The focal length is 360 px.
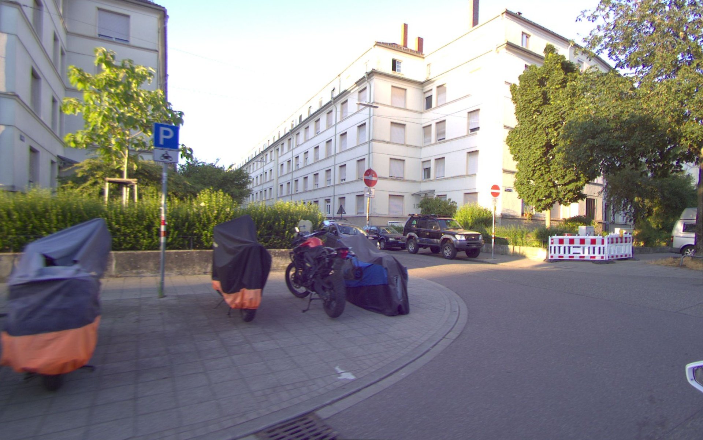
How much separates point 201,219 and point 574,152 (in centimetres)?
1440

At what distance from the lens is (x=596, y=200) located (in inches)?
1219

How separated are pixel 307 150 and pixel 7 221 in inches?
1478

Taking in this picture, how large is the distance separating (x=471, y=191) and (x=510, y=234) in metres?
10.1

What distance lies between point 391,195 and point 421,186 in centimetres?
297

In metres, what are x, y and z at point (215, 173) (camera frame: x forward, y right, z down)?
(18.80, -7.21, -2.45)

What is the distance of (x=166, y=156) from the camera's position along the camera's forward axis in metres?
6.45

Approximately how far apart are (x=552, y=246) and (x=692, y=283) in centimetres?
609

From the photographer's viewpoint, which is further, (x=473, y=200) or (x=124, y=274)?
(x=473, y=200)

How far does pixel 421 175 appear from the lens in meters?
32.6

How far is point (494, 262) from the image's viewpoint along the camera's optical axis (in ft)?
49.2

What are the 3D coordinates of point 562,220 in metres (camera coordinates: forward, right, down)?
(25.21, 14.56, -0.14)

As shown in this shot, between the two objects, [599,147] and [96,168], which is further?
[599,147]

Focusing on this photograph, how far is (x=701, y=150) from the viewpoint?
14854mm

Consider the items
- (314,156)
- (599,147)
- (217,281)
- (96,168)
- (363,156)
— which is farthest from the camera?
(314,156)

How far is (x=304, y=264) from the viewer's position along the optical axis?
633 centimetres

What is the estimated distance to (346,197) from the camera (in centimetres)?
3426

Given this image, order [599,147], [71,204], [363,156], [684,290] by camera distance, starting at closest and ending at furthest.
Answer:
[71,204] < [684,290] < [599,147] < [363,156]

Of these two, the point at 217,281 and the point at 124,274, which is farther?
the point at 124,274

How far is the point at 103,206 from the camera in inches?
317

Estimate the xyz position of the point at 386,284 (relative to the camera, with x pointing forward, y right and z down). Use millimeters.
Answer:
(5883, 519, 970)

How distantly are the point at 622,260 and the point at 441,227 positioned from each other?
24.7 feet

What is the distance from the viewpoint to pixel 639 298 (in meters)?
7.57
